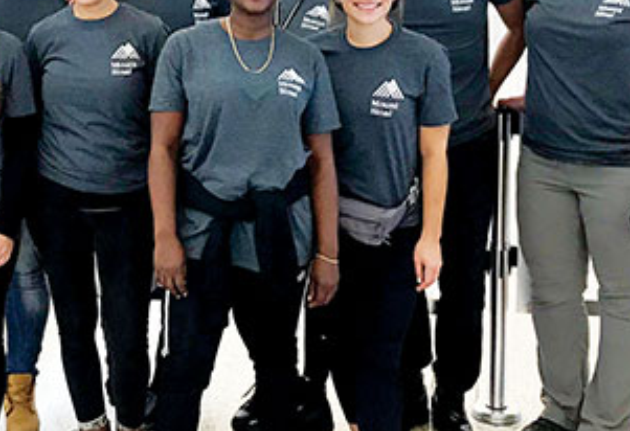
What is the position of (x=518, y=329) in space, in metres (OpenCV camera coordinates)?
(0.78, 0.44, 4.23)

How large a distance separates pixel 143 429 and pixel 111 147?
0.96 metres

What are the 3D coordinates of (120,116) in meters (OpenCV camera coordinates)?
(-0.48, -0.25, 2.51)

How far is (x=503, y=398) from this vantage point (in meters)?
3.41

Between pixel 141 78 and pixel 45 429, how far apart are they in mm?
1293

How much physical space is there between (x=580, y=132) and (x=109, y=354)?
140 cm

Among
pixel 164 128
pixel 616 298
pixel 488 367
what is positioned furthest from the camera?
pixel 488 367

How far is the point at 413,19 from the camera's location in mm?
2807

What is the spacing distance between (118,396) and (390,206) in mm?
899

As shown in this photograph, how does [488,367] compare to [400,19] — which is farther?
[488,367]

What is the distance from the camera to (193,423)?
8.47 ft

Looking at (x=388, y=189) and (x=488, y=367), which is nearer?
(x=388, y=189)

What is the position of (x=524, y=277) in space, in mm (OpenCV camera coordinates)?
(659, 190, 3428)

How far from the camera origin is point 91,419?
279 cm

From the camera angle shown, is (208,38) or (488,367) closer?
(208,38)

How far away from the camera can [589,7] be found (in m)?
2.76

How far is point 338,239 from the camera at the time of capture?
256 centimetres

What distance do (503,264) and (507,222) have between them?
0.13m

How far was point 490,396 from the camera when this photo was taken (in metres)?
3.43

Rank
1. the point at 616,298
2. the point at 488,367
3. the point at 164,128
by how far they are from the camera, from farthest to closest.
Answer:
the point at 488,367, the point at 616,298, the point at 164,128

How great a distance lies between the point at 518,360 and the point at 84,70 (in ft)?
6.92

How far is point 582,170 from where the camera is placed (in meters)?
2.89

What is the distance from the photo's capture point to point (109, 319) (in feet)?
8.79
